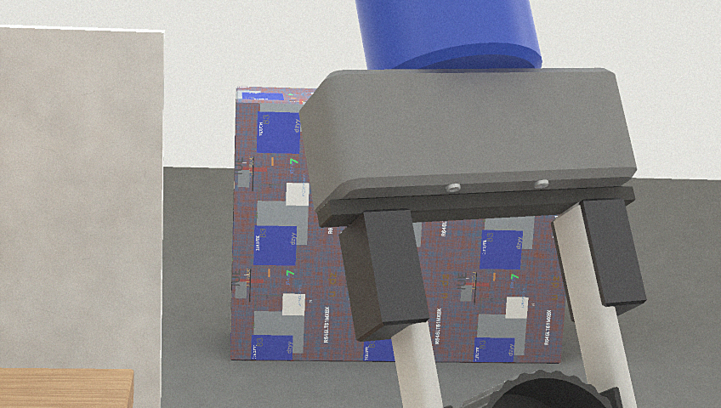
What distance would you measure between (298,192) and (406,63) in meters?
2.71

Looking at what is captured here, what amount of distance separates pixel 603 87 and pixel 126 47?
0.82 meters

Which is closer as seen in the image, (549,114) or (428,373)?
(428,373)

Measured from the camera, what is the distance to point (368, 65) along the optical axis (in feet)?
1.60

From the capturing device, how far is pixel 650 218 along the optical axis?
4.84 metres

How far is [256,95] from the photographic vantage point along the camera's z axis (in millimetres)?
3187

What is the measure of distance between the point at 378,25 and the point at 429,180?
0.206 feet

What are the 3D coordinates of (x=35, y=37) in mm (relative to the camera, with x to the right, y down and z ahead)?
(-295, -151, 1237)

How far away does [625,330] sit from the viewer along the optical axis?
361.1 cm

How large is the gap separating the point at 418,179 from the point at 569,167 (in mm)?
57

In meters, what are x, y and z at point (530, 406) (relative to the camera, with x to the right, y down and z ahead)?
(0.059, 0.070, 0.471)

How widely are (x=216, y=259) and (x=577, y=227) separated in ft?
11.97

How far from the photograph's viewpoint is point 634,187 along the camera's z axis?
5334 mm

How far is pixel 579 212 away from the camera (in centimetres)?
48.0

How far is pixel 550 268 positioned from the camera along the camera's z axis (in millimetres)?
3271

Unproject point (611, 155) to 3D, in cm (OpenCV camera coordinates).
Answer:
(8.9, -1.7, 48.0)

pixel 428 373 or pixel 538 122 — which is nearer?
pixel 428 373

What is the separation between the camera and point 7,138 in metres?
1.26

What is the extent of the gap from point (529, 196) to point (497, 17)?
2.50 inches

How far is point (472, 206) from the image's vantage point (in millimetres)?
468
